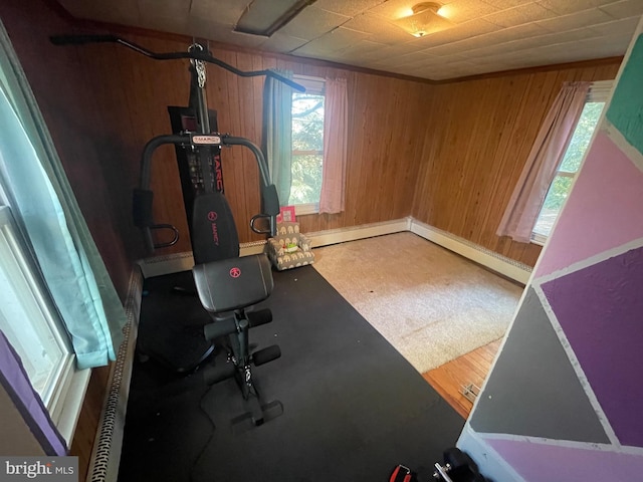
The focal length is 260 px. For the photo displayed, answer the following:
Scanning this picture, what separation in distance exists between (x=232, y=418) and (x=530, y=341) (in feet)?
4.67

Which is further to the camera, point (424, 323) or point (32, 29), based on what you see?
point (424, 323)

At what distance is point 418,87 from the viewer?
10.8 ft

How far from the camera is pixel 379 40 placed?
1.95m

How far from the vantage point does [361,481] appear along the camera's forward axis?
115 cm

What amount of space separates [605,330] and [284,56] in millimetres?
2900

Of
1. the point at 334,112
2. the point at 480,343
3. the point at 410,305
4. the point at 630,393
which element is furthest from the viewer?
the point at 334,112

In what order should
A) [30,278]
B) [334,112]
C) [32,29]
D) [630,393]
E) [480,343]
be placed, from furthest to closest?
[334,112] → [480,343] → [32,29] → [30,278] → [630,393]

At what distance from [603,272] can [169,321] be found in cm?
243

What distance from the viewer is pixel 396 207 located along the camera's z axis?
385 centimetres

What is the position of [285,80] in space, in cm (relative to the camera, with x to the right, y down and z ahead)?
(-25, -113, 182)

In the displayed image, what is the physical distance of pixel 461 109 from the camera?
3.12 metres

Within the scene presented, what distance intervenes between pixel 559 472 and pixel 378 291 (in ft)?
5.60

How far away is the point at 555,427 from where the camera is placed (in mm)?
855

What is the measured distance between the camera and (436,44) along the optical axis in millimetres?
1981

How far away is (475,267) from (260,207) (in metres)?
2.62

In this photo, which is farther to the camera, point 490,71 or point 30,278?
point 490,71

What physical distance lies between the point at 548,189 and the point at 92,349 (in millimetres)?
3560

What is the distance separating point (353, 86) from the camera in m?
2.88

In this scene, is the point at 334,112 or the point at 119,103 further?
the point at 334,112

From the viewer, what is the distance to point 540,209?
257 centimetres

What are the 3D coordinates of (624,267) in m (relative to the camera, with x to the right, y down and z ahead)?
(0.75, 0.07, 0.64)

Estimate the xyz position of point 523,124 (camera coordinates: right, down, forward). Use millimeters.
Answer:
(2030, -1174, 2588)
